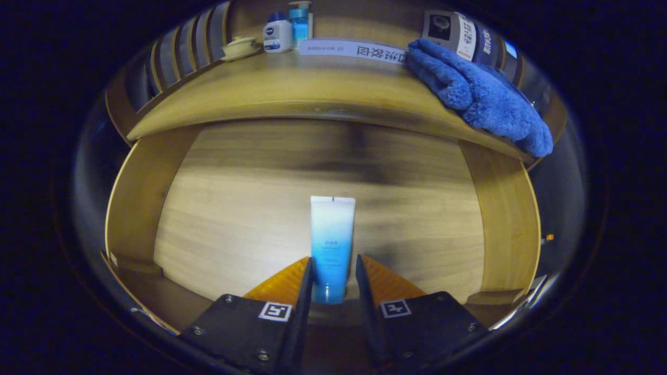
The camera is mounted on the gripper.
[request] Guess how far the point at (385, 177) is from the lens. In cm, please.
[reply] 20.9 cm.
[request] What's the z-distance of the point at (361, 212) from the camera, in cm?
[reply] 18.7 cm.
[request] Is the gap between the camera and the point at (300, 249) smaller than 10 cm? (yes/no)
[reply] No.
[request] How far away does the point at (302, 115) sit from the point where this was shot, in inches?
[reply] 4.1 in.
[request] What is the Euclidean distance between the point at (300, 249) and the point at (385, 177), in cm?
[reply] 13.8 cm.
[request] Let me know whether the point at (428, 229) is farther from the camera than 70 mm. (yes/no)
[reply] Yes.
